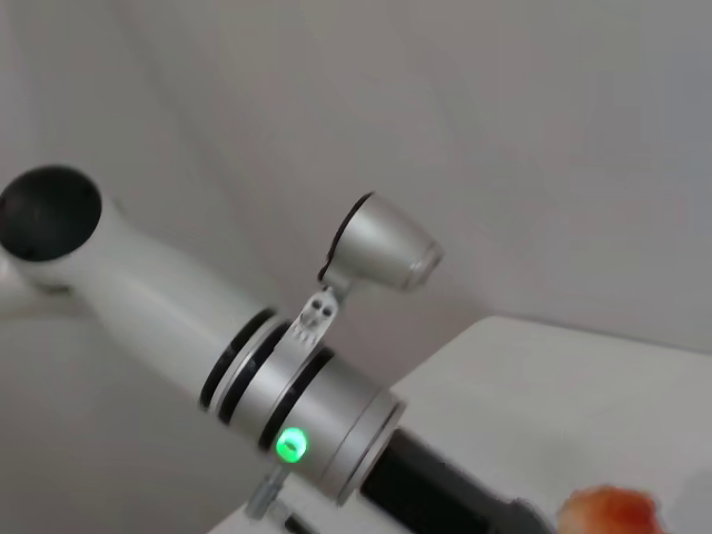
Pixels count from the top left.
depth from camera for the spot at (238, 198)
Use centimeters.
126.5 cm.
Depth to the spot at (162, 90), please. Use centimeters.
119.9 cm.
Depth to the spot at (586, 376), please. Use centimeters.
61.8 cm.
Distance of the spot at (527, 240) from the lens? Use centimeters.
66.5 cm.
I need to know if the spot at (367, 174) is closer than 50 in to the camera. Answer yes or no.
Yes.
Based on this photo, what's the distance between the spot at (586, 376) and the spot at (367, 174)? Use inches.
14.8 in.
